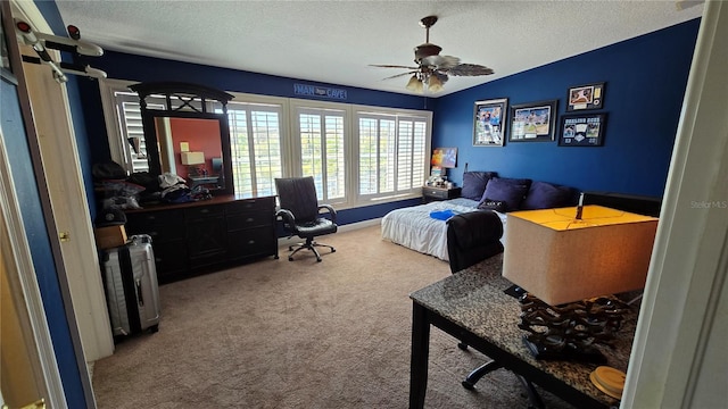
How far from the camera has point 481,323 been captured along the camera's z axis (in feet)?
3.79

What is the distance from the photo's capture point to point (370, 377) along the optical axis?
1.90m

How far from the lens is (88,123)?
290cm

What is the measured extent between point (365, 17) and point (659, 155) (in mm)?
3459

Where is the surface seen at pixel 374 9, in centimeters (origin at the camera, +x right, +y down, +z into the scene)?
(9, -155, 229)

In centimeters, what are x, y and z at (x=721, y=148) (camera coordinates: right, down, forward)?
(44, -7, 36)

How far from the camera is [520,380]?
5.95 feet

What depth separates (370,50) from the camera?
124 inches

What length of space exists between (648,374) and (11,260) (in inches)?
49.9

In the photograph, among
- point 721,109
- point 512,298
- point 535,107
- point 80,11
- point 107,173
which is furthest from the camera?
point 535,107

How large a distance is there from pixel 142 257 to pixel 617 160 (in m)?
5.02

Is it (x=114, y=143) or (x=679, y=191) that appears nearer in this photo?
(x=679, y=191)

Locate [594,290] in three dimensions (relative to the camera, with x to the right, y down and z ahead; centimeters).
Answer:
(71, 26, 89)

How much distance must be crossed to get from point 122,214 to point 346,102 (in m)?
3.28

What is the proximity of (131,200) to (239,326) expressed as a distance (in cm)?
169

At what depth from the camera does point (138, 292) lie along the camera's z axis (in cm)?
223

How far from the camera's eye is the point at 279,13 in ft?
7.50

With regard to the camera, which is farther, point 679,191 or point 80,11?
point 80,11

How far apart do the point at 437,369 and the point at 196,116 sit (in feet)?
11.8

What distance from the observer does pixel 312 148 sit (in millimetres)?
4375

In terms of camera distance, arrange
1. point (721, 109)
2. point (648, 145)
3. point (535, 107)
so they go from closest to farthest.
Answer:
point (721, 109) < point (648, 145) < point (535, 107)

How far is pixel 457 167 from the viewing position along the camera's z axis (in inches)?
215

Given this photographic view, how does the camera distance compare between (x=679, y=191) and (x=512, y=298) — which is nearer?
(x=679, y=191)
